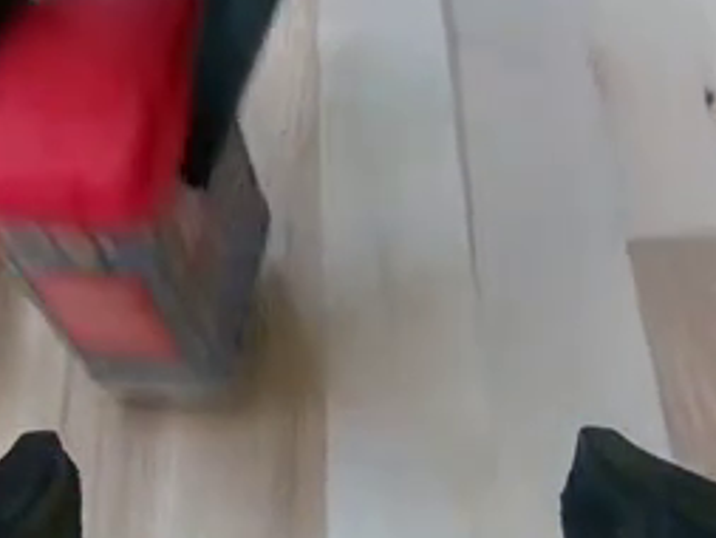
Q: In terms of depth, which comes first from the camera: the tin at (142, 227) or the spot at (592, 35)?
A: The tin at (142, 227), I think.
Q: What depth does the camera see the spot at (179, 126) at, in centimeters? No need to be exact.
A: Its depth is about 18 centimeters.
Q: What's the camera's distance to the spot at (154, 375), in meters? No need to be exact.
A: I'd say 0.23 meters.
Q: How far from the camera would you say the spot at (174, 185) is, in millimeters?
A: The depth is 184 millimeters.
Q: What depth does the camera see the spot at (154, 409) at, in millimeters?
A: Roughly 258 millimeters from the viewpoint.
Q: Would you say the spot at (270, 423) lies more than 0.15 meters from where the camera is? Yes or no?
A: Yes.
